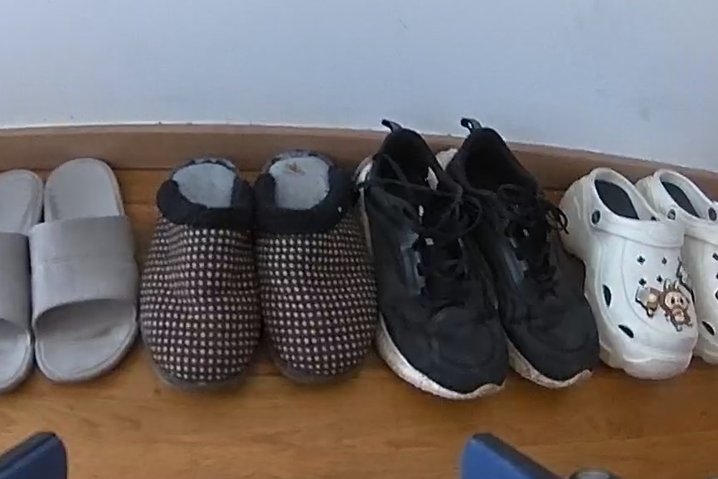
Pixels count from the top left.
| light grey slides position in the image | (39, 279) |
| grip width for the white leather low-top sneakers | Not found |
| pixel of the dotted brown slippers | (267, 269) |
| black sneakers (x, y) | (474, 262) |
